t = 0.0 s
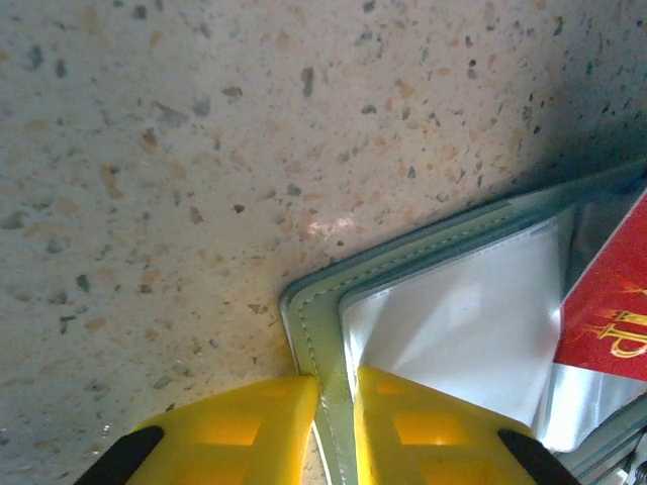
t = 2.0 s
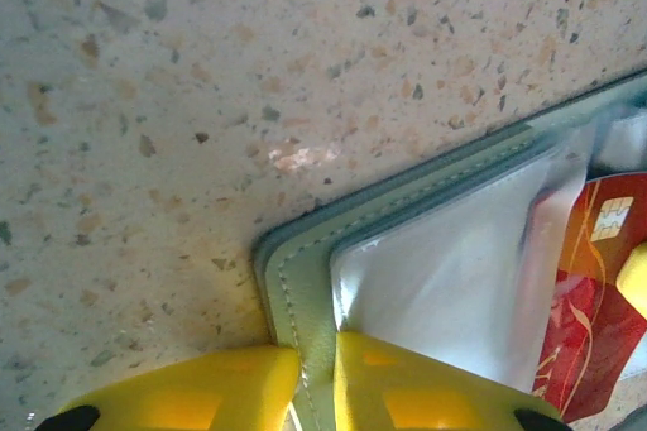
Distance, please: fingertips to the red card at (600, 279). Roughly 7.6 centimetres.
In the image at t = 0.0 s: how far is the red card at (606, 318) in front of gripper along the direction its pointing Roughly 1.2 centimetres.
